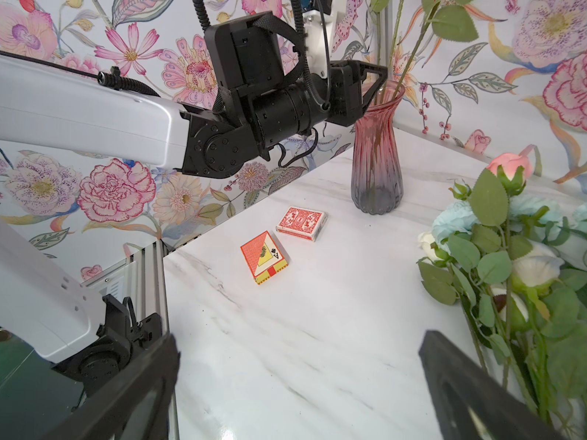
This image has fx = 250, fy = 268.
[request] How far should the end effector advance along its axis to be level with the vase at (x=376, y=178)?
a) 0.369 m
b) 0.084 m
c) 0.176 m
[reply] a
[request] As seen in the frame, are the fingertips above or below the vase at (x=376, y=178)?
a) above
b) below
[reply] b
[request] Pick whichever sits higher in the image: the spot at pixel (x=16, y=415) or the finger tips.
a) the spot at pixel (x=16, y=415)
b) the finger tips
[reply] b
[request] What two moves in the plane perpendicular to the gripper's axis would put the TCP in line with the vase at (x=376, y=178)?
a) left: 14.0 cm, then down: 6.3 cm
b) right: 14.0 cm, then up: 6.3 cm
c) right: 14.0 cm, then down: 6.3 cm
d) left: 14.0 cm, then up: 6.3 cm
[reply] c
